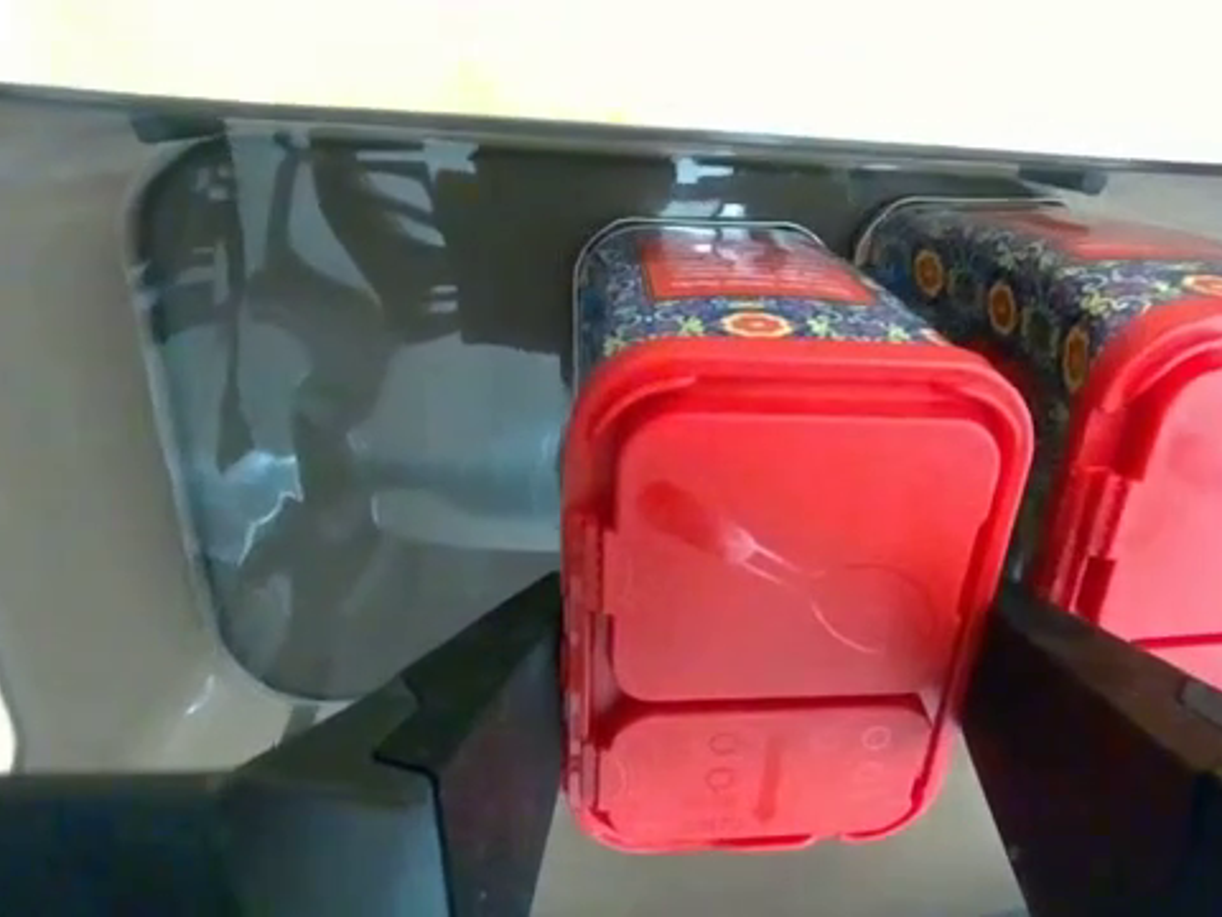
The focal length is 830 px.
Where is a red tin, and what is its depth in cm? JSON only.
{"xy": [787, 599], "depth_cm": 8.5}
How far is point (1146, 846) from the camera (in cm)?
6.5
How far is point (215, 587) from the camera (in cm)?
17.4
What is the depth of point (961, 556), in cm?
8.6
